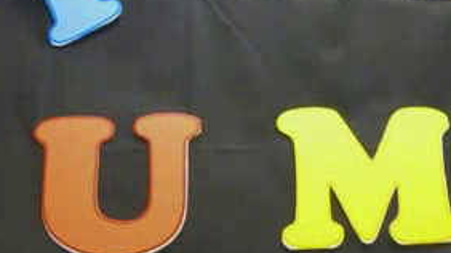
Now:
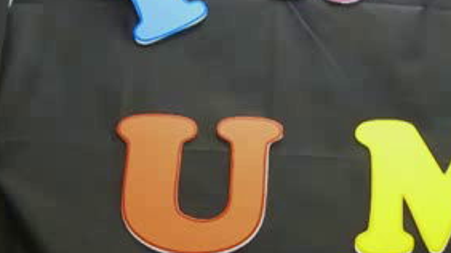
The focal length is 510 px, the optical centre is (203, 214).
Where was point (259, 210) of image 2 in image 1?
[181, 208]
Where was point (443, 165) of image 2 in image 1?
[371, 151]
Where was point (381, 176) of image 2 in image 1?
[306, 166]
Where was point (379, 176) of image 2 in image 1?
[304, 166]
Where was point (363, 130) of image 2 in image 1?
[286, 120]
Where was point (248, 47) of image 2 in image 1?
[165, 42]
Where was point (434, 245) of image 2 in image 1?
[365, 234]
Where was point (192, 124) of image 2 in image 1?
[109, 123]
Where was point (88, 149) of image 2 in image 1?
[7, 156]
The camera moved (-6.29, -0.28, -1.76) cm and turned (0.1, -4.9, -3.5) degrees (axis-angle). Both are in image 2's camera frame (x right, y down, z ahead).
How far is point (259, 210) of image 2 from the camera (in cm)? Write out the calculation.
Match in image 1: (181, 208)
Lens distortion: small
Without the rotation = (181, 208) rotated by (-0.1, 4.9, 3.5) degrees = (225, 209)
Disparity in x = 225 - 259 = -34 px
Pixels from centre = 225 - 203 = 22 px
Depth = (focal length × move right - pixels from centre × move ahead) / disparity = (510 × (-6.29) - 22 × (-1.76)) / (-34) = (-3207.9 - (-38.72)) / (-34) = -3169.18 / (-34) = 93.2 cm
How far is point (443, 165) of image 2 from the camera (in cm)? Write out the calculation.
Match in image 1: (371, 151)
Lens distortion: too large to triangulate
Estimated depth ≈ 89.1 cm
